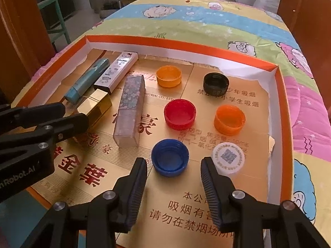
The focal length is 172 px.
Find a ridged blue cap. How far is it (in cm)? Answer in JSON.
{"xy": [170, 157], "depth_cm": 14.0}
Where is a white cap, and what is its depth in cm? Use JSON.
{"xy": [229, 157], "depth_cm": 13.4}
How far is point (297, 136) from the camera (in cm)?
16.2
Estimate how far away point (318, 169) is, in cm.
13.7
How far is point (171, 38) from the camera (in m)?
0.279
